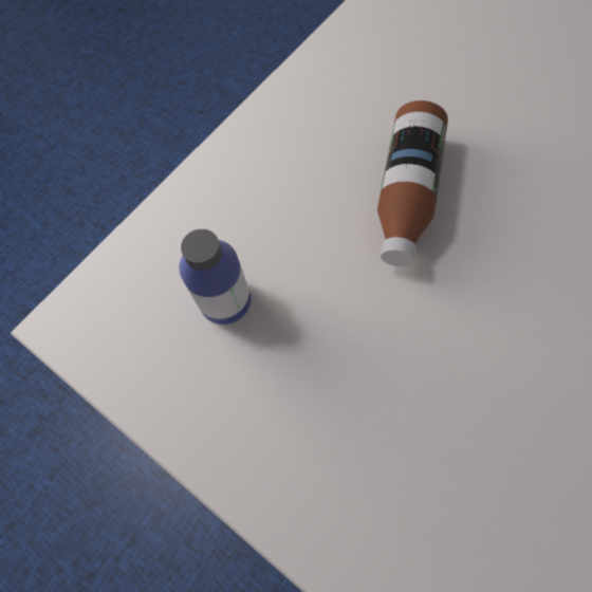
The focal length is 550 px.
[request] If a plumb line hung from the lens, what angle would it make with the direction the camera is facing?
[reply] about 25 degrees
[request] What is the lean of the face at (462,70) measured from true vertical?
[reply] about 90 degrees
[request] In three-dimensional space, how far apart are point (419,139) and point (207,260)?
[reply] about 24 cm
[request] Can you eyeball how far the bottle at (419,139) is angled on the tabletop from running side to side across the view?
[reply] about 77 degrees
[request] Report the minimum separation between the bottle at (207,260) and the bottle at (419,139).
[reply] about 12 cm
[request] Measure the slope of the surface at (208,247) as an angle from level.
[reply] about 0 degrees
